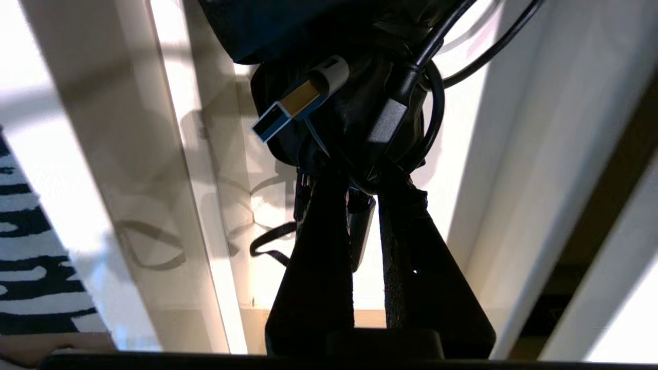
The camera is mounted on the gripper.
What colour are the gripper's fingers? Black
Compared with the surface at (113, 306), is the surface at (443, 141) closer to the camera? No
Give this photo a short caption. Gripper over tangled cables and connectors
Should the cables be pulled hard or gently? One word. Gently
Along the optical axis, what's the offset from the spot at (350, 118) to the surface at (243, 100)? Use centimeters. 7.9 centimeters
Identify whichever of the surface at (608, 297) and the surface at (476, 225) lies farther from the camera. The surface at (476, 225)
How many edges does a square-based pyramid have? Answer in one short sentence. A square-based pyramid has eight edges.
